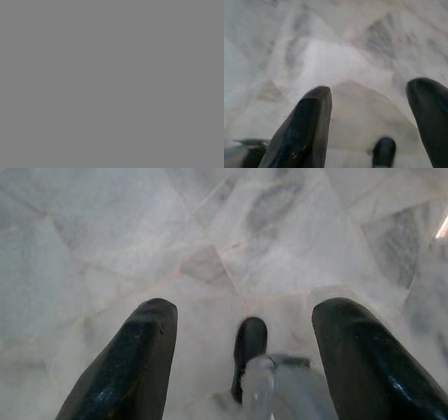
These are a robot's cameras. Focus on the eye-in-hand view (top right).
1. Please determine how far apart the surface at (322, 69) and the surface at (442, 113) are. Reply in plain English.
Looks like 62.7 cm.
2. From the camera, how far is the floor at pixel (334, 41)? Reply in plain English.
Maybe 70.4 cm.
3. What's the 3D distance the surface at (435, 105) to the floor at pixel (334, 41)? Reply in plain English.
It comes to 65.8 cm.
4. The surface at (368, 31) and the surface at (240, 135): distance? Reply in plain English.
The distance is about 64.6 cm.
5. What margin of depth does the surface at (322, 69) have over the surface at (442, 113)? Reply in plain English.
Just about 61.8 cm.
